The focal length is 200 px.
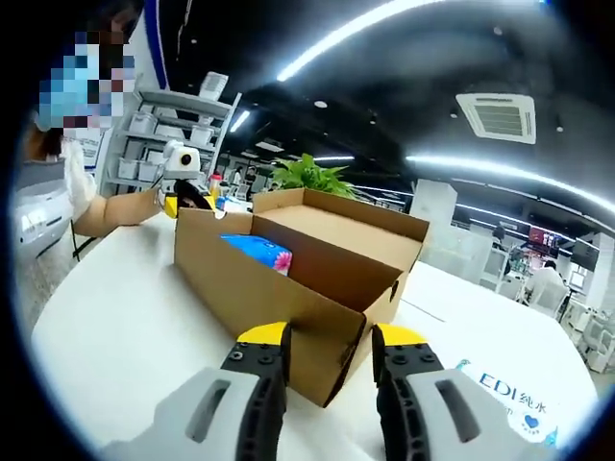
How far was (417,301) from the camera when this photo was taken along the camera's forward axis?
0.391 metres

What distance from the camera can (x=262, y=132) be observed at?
4551mm

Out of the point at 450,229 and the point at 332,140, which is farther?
the point at 332,140

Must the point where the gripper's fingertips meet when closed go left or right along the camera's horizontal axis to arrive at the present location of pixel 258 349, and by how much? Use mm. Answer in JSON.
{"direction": "left", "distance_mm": 41}

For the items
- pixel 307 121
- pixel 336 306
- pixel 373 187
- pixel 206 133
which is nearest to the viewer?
pixel 336 306

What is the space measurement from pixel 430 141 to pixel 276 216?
3.656 meters

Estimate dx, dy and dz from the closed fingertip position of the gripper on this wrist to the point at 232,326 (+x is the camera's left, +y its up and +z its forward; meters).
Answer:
(0.097, -0.030, 0.034)

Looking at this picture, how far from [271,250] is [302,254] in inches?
1.88

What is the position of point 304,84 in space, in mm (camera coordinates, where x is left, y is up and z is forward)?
(305, 2308, 2473)

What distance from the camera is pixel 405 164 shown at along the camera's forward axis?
175.89 inches

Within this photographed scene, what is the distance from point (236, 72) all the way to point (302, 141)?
275.0cm

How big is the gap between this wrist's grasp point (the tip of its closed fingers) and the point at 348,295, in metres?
0.140

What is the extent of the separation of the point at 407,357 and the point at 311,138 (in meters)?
5.059

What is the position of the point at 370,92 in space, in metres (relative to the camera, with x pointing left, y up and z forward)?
(-0.654, 2.005, 2.279)

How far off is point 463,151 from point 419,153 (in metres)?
1.043

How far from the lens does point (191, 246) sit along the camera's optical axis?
204mm

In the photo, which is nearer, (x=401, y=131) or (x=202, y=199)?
(x=202, y=199)

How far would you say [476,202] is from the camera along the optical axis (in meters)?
4.535

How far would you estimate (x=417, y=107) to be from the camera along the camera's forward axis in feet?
7.186

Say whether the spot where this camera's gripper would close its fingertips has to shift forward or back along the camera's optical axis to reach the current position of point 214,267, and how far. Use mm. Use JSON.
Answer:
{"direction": "forward", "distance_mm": 44}

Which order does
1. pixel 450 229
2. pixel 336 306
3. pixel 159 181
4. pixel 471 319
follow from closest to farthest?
pixel 336 306 → pixel 159 181 → pixel 471 319 → pixel 450 229

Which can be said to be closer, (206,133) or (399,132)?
(206,133)

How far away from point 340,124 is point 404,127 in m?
1.264

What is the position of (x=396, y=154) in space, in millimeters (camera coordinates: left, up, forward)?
(-1621, 1811, 4072)

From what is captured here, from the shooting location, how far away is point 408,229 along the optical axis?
35.5 centimetres

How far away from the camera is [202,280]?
19.2 centimetres

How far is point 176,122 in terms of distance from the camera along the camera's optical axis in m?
2.414
